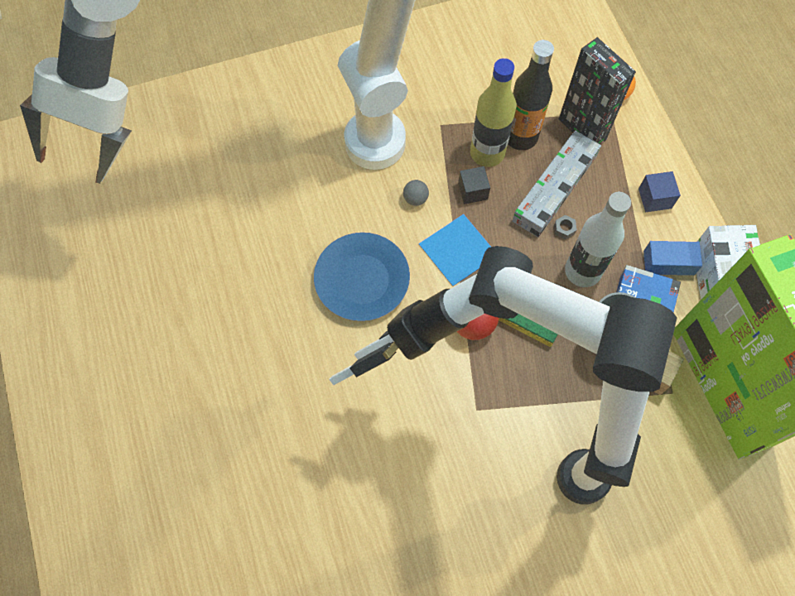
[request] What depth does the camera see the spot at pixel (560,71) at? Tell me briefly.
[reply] Close to 1.47 meters.
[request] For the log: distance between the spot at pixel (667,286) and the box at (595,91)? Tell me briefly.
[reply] I get 0.33 meters.
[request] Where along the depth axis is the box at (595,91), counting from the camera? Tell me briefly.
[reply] It's about 1.29 meters away.
